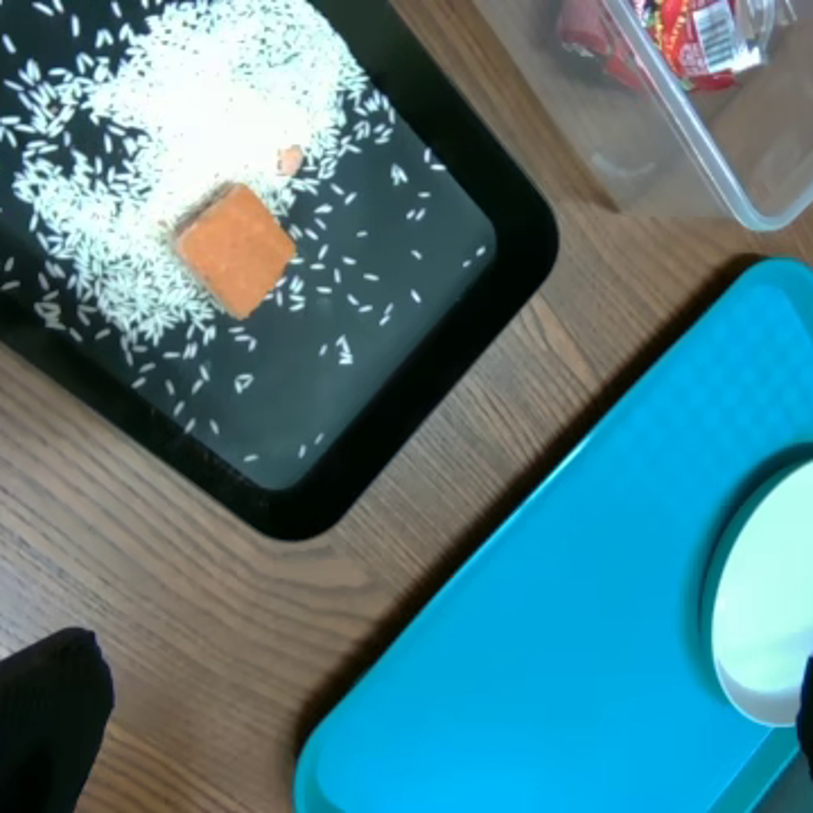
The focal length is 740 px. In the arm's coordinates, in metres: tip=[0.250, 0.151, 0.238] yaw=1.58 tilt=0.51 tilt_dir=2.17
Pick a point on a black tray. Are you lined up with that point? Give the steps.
Black tray: at (290, 493)
Where the gripper would land: (215, 392)
Gap right in the image ≈ 0.031 m
Gap up in the image ≈ -0.048 m
Image right, in the arm's axes = (cos(yaw), sin(yaw)) = (cos(1.58), sin(1.58)) = (-0.009, 1.000)
Image up, in the arm's axes = (-sin(yaw), cos(yaw)) = (-1.000, -0.009)
Move = gap right × image right + gap up × image up = 0.031 × (-0.009, 1.000) + (-0.048) × (-1.000, -0.009) = (0.048, 0.031) m
Target = tip + move = (0.250, 0.151) + (0.048, 0.031) = (0.298, 0.182) m
Length of the move = √(0.048² + 0.031²) = 0.057 m
Lined up (within 0.02 m)? 0.057 ≥ 0.02, so no
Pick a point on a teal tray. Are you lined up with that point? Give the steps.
Teal tray: at (536, 703)
Where the gripper would land: (215, 392)
Gap right in the image ≈ 0.165 m
Gap up in the image ≈ -0.190 m
Image right, in the arm's axes = (cos(yaw), sin(yaw)) = (cos(1.58), sin(1.58)) = (-0.009, 1.000)
Image up, in the arm's axes = (-sin(yaw), cos(yaw)) = (-1.000, -0.009)
Move = gap right × image right + gap up × image up = 0.165 × (-0.009, 1.000) + (-0.190) × (-1.000, -0.009) = (0.189, 0.167) m
Target = tip + move = (0.250, 0.151) + (0.189, 0.167) = (0.439, 0.318) m
Length of the move = √(0.189² + 0.167²) = 0.252 m
Lined up (within 0.02 m)? 0.252 ≥ 0.02, so no
